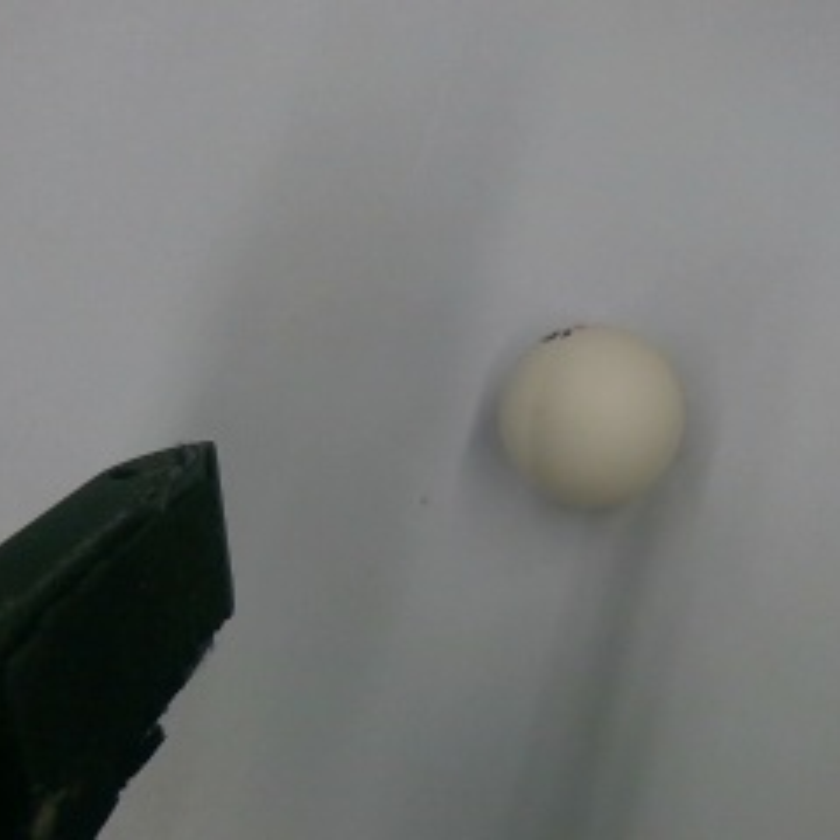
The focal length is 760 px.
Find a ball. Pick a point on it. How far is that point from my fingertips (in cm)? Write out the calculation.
Where the fingertips would meet: at (596, 470), depth ≈ 11.4 cm
Ball: at (593, 414), depth ≈ 15.4 cm
Ahead = object depth - fingertip depth = 15.4 - 11.4 = 4.0 cm
Right of the fingertips ≈ 0.3 cm
Down from the fingertips ≈ -0.9 cm
Straight-line distance = √(ahead² + right² + down²) = √(4.0² + 0.3² + (-0.9)²) = 4.1 cm
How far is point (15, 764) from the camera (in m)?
0.06
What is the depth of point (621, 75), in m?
0.21
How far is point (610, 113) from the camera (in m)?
0.20
